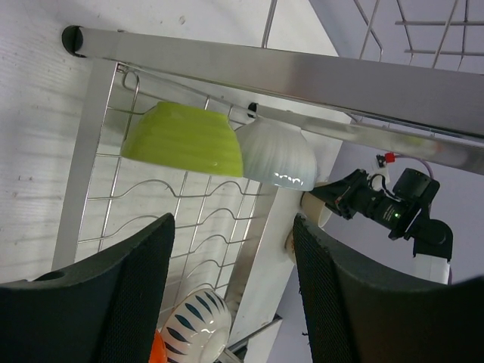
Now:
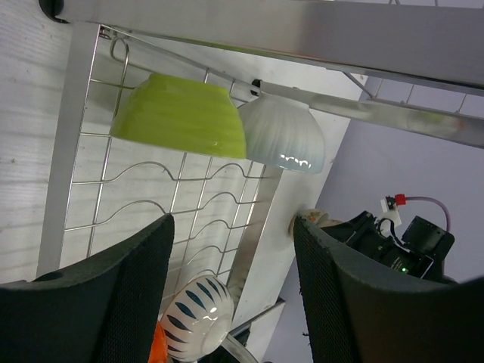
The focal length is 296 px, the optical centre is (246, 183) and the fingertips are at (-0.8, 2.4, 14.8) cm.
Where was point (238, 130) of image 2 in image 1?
[236, 151]
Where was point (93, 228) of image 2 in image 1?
[101, 241]
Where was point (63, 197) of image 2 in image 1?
[78, 211]
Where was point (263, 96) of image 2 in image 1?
[259, 119]
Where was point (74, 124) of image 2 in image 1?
[91, 146]
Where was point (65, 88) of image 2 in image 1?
[83, 114]
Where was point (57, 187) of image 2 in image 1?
[72, 202]
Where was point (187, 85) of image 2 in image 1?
[190, 112]
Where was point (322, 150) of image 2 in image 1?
[313, 169]
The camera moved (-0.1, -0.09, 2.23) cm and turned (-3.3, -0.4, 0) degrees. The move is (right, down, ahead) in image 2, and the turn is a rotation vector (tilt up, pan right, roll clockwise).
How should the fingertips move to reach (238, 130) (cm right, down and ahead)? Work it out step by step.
Same point in image 1: (236, 151)
Lens distortion: small
Corrected for the turn = (236, 151) rotated by (3.3, 0.4, 0) degrees = (238, 134)
Parallax in y = 134 - 130 = 4 px, too small to triangulate
Estimated depth ≈ 21.2 cm
Right of the camera = (x - centre x) · depth / focal length = (238 - 246) · 21.2 / 296 = -0.6 cm
Down from the camera = (y - centre y) · depth / focal length = (130 - 183) · 21.2 / 296 = -3.8 cm
Offset = (right, down, depth) - fingertips = (-0.6, -3.8, 21.2) - (-0.8, 2.4, 14.8) = (0.2, -6.2, 6.4) cm
If I closed now, would that point be between the fingertips? no
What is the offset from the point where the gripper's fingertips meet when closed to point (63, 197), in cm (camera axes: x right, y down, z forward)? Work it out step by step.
Same point in image 1: (78, 211)
Lens distortion: small
Corrected for the turn = (78, 211) rotated by (3.3, 0.4, 0) degrees = (81, 194)
Parallax in x = 81 - 63 = 18 px
Pixels from centre = 81 - 246 = -165 px
Depth = (focal length · move right - pixels from centre · move ahead) / parallax = (296 · (-0.1) - (-165) · 2.23) / 18 = (-29.6 - (-367.95)) / 18 = 338.35 / 18 = 18.8 cm
Right of the camera ≈ -11.8 cm
Down from the camera ≈ 0.8 cm
Offset = (right, down, depth) - fingertips = (-11.8, 0.8, 18.8) - (-0.8, 2.4, 14.8) = (-11.0, -1.6, 4.0) cm
If I closed now, would that point be between the fingertips? no
